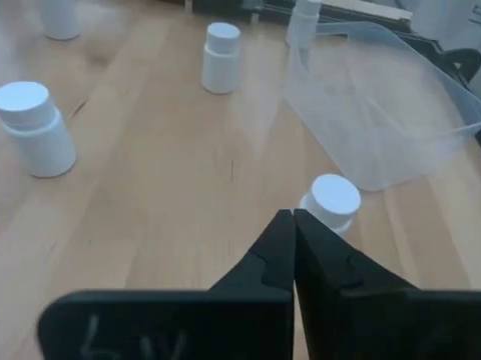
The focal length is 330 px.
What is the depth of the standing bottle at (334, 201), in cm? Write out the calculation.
Real span ≈ 3.5 cm
Edge pixels: (311, 185), (355, 215)
Span in the image = √((355 − 311)² + (215 − 185)²) = 53 px
Depth = focal length × real span ÷ span in the image = 330 × 3.5 ÷ 53 = 21.8 cm
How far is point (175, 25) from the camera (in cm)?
47.2
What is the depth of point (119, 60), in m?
0.393
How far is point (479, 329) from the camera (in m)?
0.034
